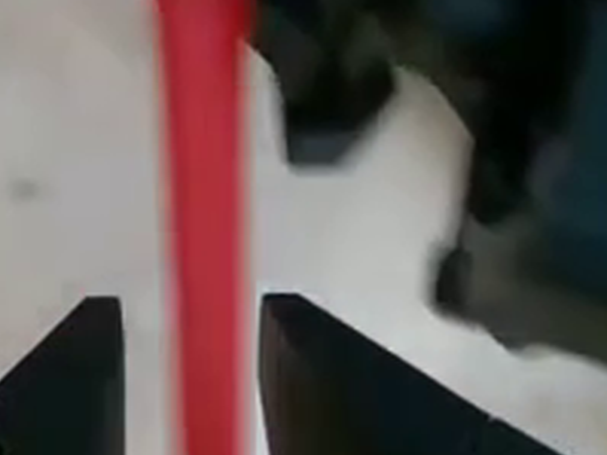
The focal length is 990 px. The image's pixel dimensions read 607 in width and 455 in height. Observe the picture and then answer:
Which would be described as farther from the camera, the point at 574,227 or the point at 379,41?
the point at 379,41

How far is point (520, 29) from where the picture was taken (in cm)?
16.6

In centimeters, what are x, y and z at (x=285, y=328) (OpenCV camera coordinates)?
(-0.2, 1.0, 9.7)

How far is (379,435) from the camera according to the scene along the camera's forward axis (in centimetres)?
7.6

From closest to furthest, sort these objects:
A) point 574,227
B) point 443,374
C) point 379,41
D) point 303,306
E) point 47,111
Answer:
point 303,306
point 574,227
point 379,41
point 47,111
point 443,374

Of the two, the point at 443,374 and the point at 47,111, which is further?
the point at 443,374

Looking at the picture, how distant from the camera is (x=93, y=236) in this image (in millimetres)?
320

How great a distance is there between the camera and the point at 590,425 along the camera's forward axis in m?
0.52

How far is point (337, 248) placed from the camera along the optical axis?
0.40 metres

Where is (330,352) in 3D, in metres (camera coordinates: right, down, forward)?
(0.002, 0.011, 0.091)

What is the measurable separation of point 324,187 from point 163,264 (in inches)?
3.51

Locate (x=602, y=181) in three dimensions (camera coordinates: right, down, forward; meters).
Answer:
(0.042, -0.007, 0.153)

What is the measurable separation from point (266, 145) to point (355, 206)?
52 mm

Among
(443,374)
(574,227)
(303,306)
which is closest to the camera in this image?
(303,306)

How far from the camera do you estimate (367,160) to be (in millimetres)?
424

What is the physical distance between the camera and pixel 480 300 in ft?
0.56

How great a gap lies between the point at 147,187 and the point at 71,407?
0.27 m

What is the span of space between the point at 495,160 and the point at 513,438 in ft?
0.34

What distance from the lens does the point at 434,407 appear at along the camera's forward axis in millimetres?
81

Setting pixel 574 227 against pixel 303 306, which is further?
pixel 574 227

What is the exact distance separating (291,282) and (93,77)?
0.11m

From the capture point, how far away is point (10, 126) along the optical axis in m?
0.30
